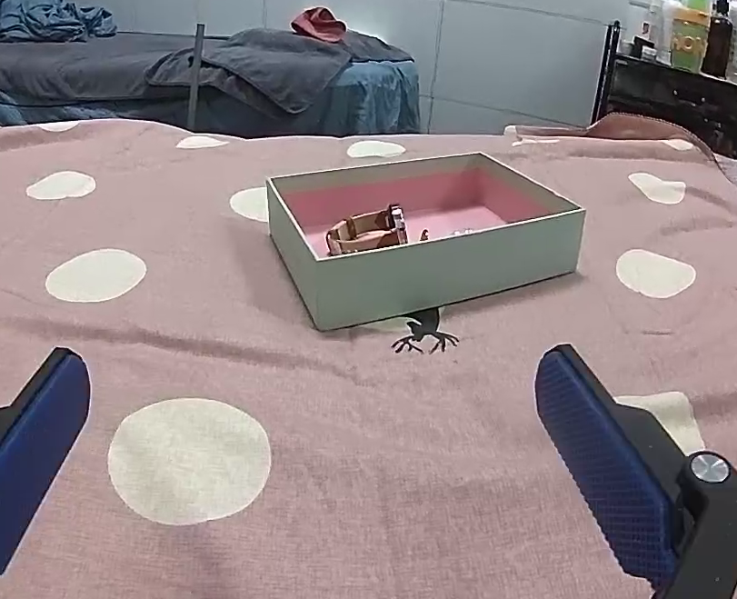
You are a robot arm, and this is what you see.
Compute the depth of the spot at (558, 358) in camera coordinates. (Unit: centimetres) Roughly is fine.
11
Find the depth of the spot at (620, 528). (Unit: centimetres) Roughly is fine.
8
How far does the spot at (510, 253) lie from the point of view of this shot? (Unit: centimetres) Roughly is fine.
36
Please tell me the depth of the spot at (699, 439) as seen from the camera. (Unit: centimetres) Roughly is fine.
23
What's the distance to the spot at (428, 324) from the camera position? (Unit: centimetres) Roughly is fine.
34
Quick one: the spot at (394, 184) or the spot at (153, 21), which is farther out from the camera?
spot at (153, 21)
